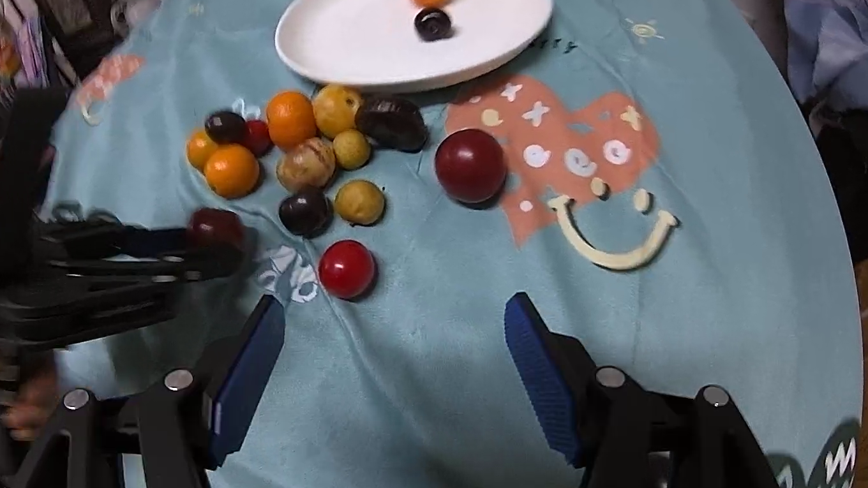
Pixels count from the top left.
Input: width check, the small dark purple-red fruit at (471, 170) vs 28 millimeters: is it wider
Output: Yes.
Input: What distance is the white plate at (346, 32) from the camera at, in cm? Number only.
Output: 36.3
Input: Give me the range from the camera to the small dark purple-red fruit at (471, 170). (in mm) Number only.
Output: 213
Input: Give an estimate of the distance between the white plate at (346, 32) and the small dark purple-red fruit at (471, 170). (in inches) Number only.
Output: 9.1
